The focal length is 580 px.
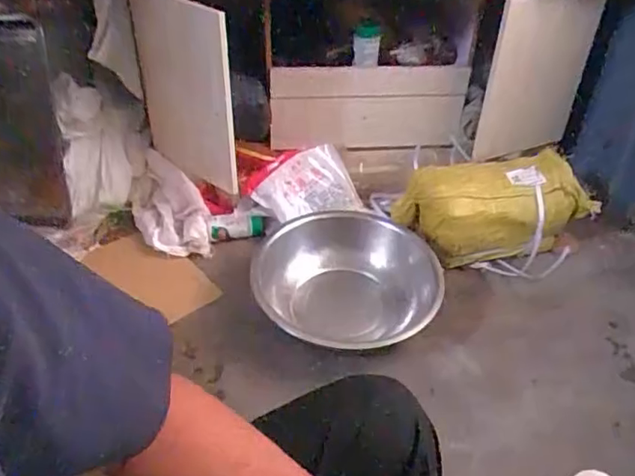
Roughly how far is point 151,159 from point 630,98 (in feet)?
3.86

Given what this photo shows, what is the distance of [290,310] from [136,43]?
0.63 meters

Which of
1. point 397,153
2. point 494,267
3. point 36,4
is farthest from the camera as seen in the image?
point 397,153

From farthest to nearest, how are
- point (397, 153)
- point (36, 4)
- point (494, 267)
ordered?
point (397, 153), point (494, 267), point (36, 4)

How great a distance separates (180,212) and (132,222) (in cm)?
11.6

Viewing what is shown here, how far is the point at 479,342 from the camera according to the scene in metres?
1.15

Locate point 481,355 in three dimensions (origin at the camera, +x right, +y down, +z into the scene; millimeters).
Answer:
(319, 229, 1120)

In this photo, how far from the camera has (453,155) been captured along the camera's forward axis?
4.875ft

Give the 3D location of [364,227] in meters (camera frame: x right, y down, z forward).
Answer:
(0.101, -0.024, 1.251)

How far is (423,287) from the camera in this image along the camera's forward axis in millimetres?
1167

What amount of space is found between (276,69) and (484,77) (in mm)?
501

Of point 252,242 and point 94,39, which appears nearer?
point 94,39

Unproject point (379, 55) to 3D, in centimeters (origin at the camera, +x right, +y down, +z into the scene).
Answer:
(14.3, -42.3, 133.3)

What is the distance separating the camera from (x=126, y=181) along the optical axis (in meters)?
1.28

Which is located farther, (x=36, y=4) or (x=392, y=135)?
(x=392, y=135)

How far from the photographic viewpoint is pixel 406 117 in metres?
1.40

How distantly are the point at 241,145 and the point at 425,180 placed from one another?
0.44m

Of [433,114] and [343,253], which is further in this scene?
[433,114]

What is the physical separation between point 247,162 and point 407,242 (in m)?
0.43

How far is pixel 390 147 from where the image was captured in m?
1.44

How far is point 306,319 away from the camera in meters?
1.18

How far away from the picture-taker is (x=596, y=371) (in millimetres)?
1112

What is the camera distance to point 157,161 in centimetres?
131.0
